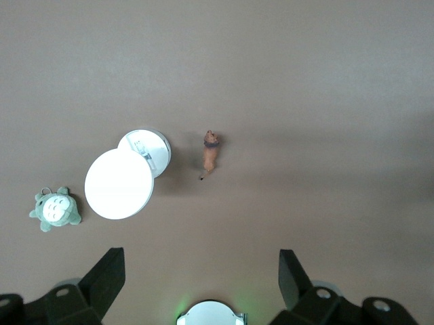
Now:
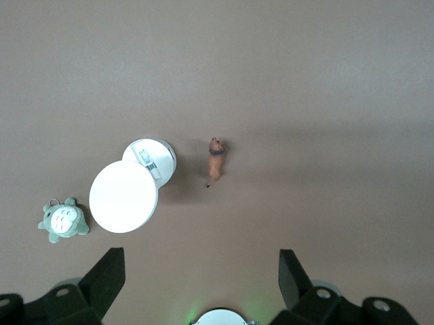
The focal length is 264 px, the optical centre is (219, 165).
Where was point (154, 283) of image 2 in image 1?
[145, 274]
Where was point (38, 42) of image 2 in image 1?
[35, 28]
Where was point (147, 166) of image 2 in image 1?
[143, 156]
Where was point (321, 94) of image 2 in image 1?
[314, 92]
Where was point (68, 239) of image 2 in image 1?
[60, 228]
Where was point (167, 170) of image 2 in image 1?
[162, 161]
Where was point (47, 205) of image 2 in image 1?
[38, 194]
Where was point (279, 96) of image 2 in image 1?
[273, 92]
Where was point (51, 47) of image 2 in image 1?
[48, 34]
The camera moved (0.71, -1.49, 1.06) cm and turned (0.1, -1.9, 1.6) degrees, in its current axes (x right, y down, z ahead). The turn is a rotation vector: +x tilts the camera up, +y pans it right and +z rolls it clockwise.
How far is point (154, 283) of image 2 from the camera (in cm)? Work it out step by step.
In image 1: (145, 274)
Lens distortion: small
Without the rotation = (145, 274) rotated by (-0.1, 1.9, -1.6) degrees = (157, 275)
Parallax in y = 275 - 283 = -8 px, too small to triangulate
Depth ≈ 71.2 cm
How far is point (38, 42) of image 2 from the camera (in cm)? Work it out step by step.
In image 1: (35, 28)
Lens distortion: small
Without the rotation = (35, 28) rotated by (-0.1, 1.9, -1.6) degrees = (44, 37)
Parallax in x = 44 - 38 = 6 px, too small to triangulate
Depth ≈ 56.6 cm
